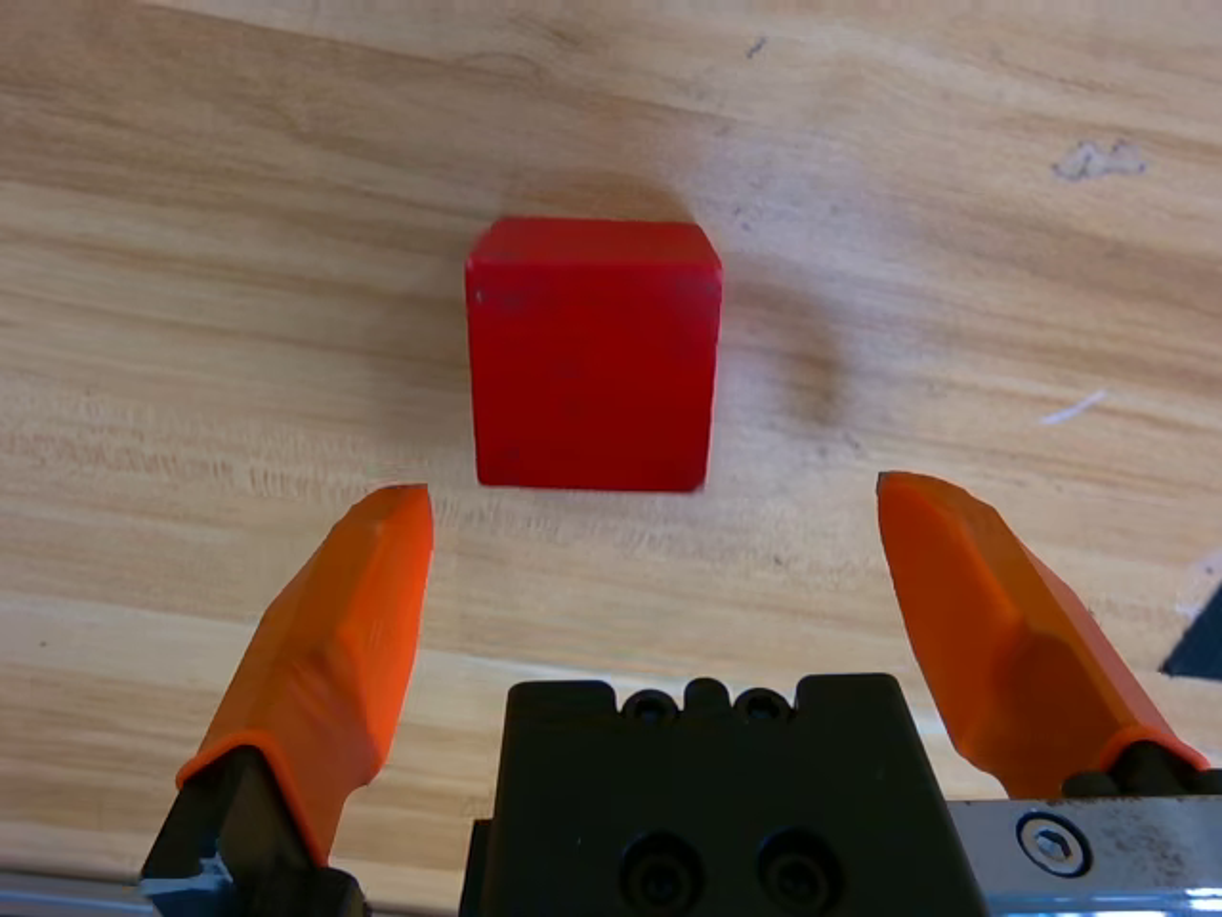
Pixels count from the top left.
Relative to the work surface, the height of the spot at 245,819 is 4.1 in.
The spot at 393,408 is 0.0 in above the work surface.
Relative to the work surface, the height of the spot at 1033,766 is 3.5 in.
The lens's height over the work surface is 6.1 in.
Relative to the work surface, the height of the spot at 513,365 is 1.6 in.
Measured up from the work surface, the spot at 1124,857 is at 4.5 in.
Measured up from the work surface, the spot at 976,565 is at 2.6 in.
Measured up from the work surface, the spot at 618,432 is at 1.6 in.
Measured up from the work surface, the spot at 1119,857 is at 4.5 in.
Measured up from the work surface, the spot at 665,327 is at 1.6 in.
